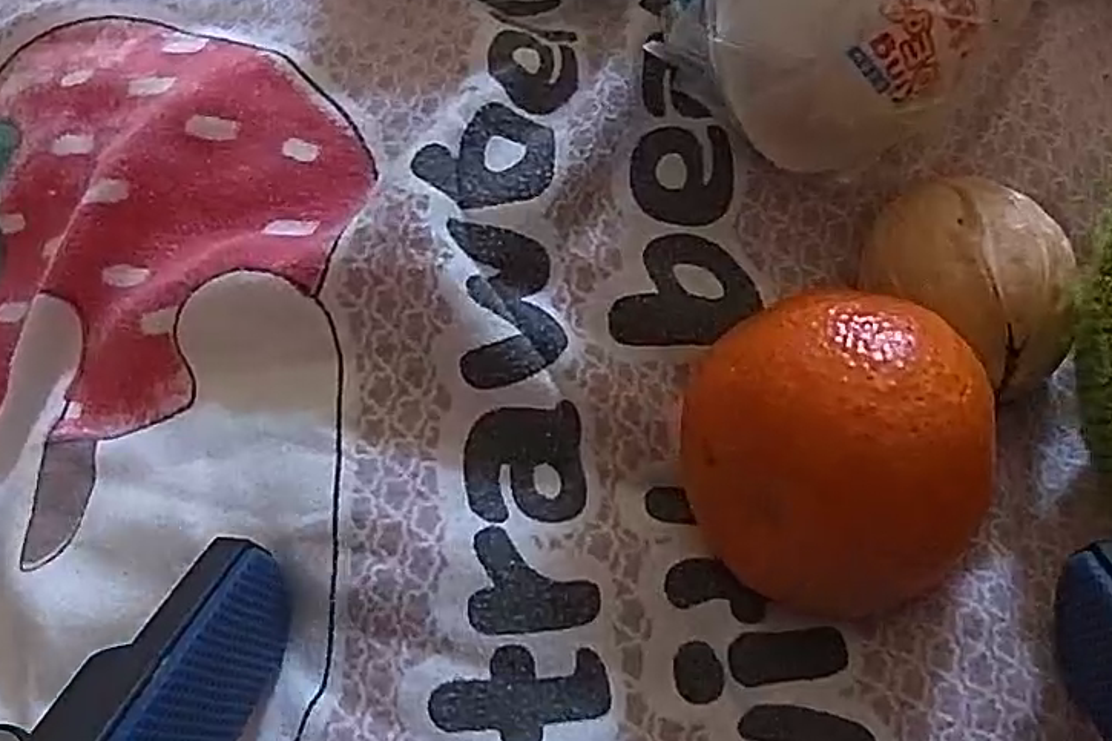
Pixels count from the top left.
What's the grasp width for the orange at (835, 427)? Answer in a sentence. I'd say 37 millimetres.
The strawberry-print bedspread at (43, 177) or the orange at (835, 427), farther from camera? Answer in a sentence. The strawberry-print bedspread, it's more distant.
